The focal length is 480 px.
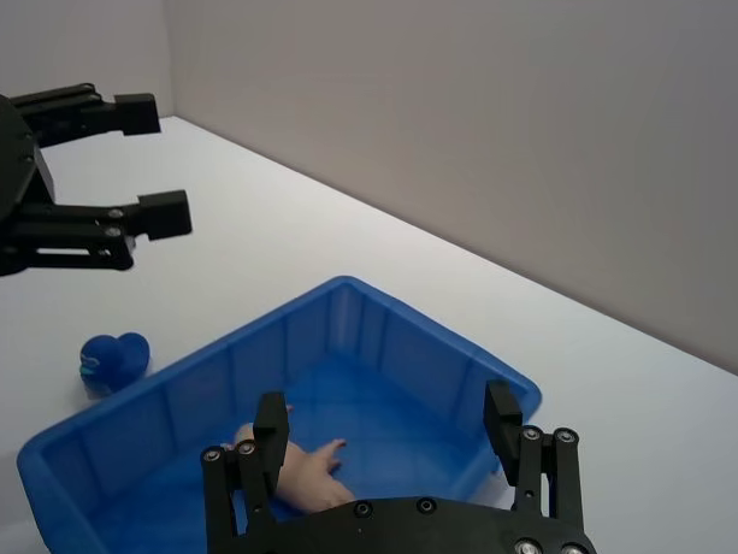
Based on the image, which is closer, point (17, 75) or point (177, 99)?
point (17, 75)

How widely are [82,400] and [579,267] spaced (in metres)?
0.475

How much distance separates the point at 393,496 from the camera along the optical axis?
0.979 ft

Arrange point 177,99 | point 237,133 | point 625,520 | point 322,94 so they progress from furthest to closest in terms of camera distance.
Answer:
1. point 177,99
2. point 237,133
3. point 322,94
4. point 625,520

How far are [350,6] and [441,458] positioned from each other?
20.23 inches

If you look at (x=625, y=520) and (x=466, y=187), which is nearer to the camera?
(x=625, y=520)

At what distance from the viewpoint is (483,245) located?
0.572 m

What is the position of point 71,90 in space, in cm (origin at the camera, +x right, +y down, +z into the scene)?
(-14.0, -8.8, 22.2)

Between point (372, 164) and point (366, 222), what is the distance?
83mm

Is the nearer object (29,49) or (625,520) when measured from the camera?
(625,520)

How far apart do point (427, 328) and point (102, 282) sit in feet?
1.062

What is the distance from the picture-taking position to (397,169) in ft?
2.009

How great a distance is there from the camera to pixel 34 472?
8.61 inches

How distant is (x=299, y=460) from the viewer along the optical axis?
0.923 feet

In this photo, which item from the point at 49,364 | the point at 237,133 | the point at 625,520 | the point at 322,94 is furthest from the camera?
the point at 237,133

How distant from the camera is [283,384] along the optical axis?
0.362m

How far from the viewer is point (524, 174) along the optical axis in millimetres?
507

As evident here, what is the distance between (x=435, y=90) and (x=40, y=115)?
417 millimetres

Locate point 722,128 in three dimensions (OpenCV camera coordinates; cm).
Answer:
(29.1, -12.2, 38.5)

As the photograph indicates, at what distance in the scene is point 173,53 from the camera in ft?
2.704

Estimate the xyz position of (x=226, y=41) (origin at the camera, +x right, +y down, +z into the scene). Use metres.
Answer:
(-0.217, -0.361, 0.724)

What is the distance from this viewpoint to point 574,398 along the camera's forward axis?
0.393 meters

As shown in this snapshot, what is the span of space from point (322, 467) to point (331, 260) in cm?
28.2
